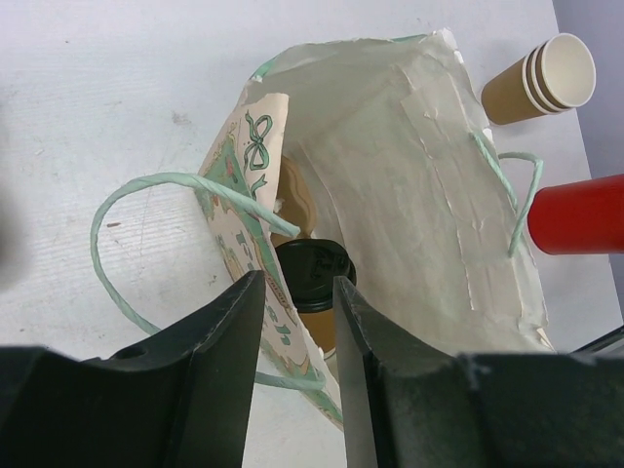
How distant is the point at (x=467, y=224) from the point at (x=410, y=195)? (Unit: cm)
5.4
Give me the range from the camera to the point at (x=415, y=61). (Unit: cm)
22.0
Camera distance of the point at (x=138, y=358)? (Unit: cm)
6.9
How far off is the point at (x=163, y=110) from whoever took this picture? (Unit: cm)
39.9
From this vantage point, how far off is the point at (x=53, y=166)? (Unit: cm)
36.2
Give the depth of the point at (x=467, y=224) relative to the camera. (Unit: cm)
24.6
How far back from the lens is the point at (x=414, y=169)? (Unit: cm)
27.1
